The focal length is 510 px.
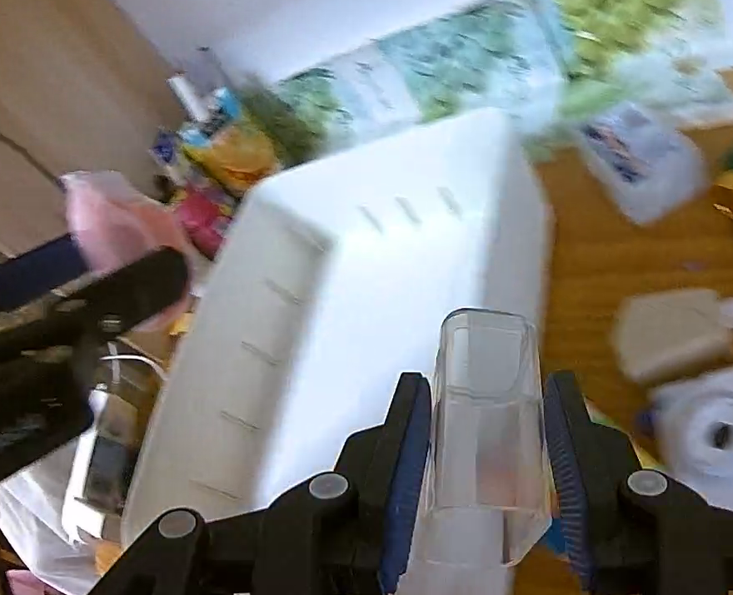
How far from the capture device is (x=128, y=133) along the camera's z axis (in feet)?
1.716

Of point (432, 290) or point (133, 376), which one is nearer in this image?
point (432, 290)

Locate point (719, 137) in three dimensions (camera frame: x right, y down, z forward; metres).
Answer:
(0.236, -0.109, 0.278)

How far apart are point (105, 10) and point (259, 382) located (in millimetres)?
460

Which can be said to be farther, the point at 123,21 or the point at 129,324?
the point at 123,21

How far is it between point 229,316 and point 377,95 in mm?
273

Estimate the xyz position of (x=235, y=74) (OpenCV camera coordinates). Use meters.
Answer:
(-0.163, -0.250, 0.546)

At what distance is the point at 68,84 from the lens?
0.461 metres

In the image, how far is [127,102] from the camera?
0.518 m

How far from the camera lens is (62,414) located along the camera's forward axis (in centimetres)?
11.3

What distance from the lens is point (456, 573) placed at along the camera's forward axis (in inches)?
7.18

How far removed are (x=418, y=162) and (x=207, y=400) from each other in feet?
0.772

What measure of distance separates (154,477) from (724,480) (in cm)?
34.4

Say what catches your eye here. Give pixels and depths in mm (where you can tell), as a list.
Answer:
- smooth white bin (348,265): 440 mm
- clear box (486,440)

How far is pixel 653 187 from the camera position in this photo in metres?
0.267

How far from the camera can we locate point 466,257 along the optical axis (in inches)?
14.30

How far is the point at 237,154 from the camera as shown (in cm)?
53.6
